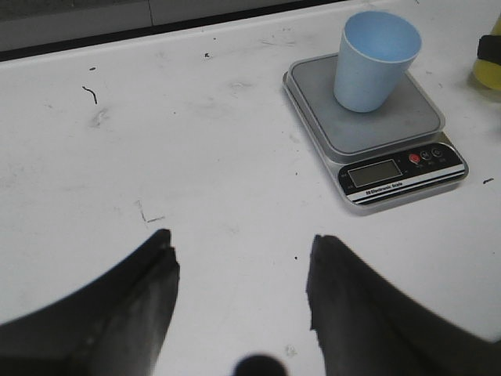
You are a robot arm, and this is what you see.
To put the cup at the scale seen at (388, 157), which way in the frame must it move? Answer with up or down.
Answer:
Down
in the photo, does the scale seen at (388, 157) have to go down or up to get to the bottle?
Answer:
Up
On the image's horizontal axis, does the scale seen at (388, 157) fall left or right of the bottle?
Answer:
Left
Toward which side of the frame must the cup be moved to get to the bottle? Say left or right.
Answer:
Right
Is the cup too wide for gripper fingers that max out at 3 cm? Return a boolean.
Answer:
True
